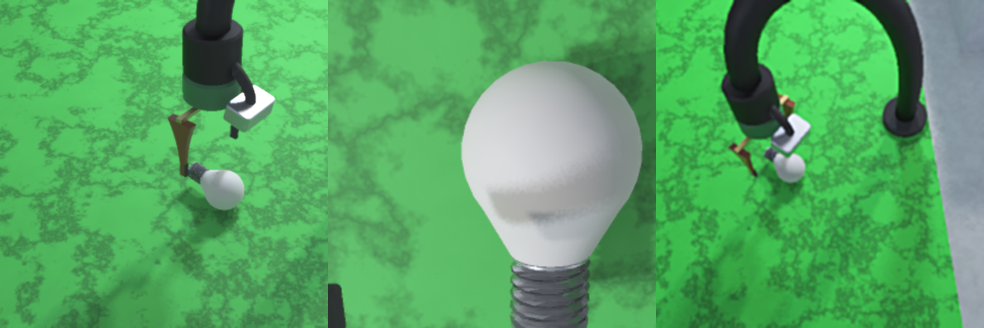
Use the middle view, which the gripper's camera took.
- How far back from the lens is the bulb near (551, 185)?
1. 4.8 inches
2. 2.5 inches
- 1
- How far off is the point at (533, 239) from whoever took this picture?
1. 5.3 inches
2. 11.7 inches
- 1
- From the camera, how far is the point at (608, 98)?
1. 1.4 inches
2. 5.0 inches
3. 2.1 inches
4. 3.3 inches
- 2
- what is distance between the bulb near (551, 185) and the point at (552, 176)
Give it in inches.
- 0.1 inches.
